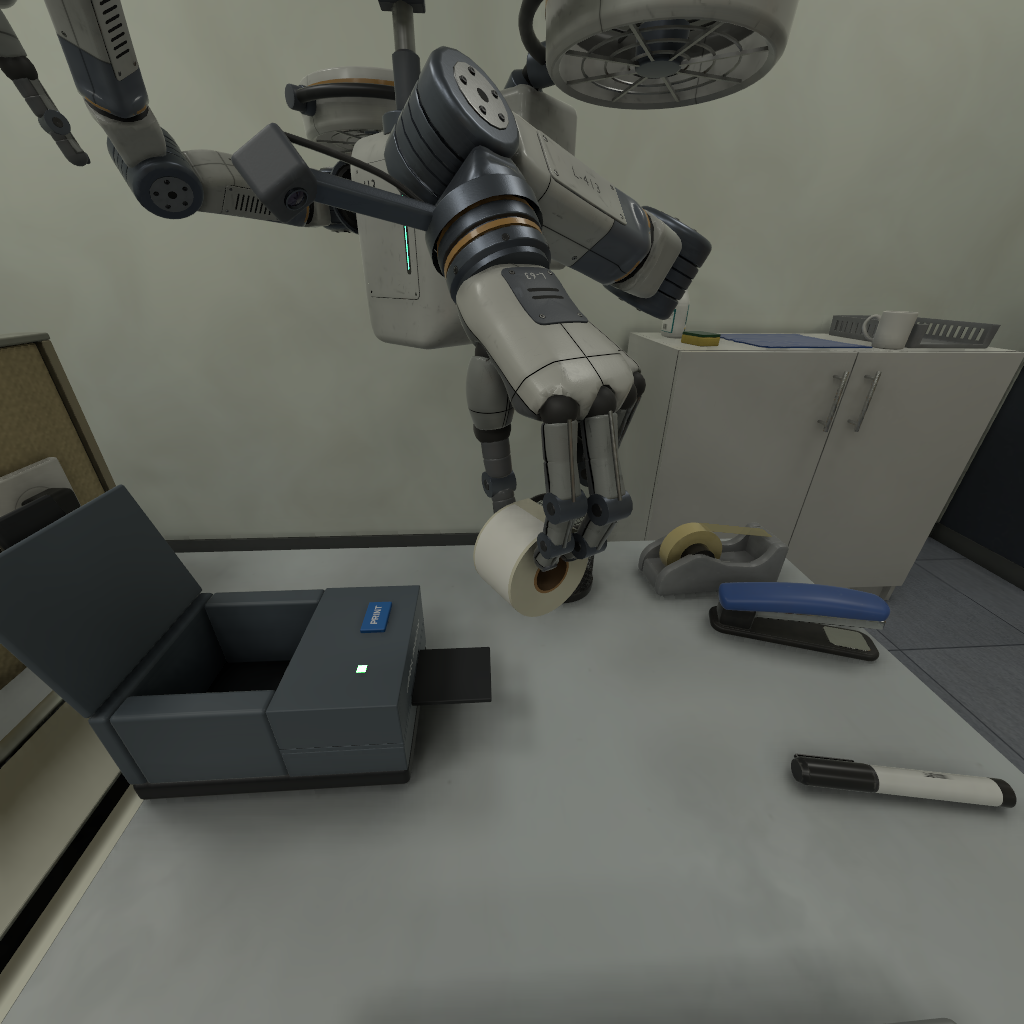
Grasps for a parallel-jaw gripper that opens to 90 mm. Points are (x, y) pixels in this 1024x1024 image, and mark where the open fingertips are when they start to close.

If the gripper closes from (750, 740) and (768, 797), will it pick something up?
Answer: No

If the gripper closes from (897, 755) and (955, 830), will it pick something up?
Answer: Yes

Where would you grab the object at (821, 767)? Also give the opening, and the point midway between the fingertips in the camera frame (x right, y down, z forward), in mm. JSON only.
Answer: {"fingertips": [[880, 763], [914, 815]], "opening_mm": 36, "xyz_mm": [269, 193, 308]}

